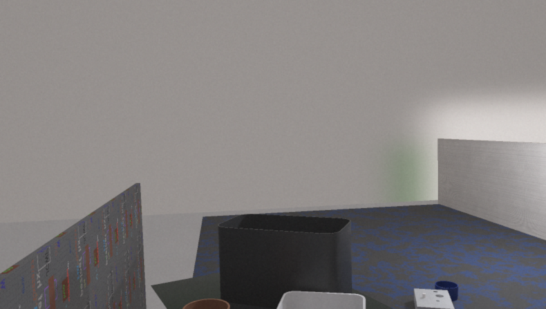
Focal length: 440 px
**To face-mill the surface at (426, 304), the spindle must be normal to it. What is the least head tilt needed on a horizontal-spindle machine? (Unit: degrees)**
89

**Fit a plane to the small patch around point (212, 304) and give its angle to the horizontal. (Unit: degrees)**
90

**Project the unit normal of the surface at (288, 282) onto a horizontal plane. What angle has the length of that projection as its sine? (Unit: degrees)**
90

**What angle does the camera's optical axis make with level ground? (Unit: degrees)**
4

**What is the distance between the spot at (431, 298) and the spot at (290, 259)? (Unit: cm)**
31.3

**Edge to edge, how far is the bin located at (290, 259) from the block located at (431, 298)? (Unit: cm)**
14.1

